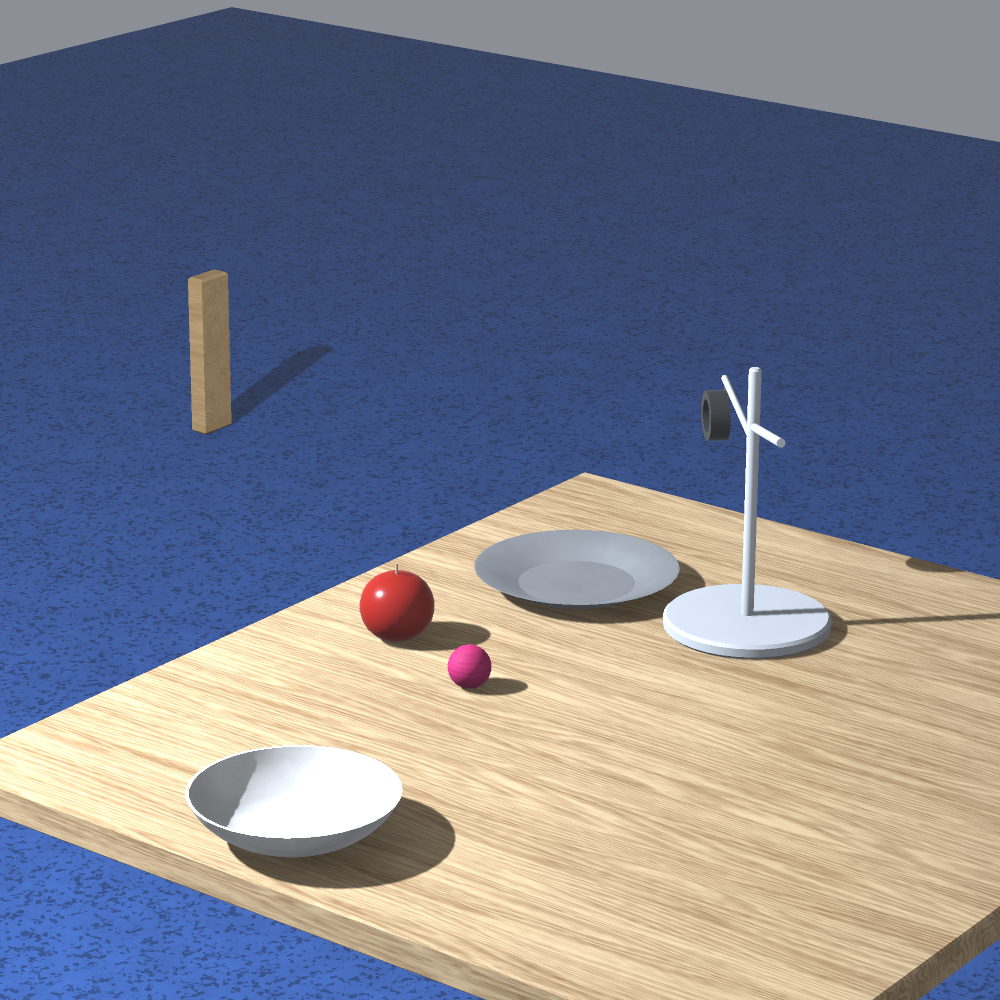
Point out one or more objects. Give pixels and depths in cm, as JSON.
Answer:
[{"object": "bowl", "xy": [293, 799], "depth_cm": 281.0}]

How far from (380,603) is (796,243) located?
4112mm

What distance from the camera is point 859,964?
2.559 m

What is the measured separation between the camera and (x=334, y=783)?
2.815 meters

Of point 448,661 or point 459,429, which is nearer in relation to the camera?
point 448,661

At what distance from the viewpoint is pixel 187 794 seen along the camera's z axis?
8.995 feet

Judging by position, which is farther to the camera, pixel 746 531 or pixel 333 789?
pixel 746 531

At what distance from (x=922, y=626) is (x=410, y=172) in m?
4.573

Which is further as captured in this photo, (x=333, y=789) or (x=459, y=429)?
(x=459, y=429)

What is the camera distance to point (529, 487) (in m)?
5.702

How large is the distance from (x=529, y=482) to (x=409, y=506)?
233 mm

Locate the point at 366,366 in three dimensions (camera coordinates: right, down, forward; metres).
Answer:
(-0.250, -0.250, 6.314)

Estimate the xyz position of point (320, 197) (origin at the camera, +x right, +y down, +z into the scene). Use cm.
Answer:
(-39.6, -66.7, 743.4)

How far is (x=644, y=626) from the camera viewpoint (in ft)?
10.446

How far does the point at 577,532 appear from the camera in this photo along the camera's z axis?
3361 mm

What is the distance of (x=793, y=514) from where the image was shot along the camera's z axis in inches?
219.94

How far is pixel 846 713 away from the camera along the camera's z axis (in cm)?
299.7

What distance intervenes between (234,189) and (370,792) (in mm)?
4817
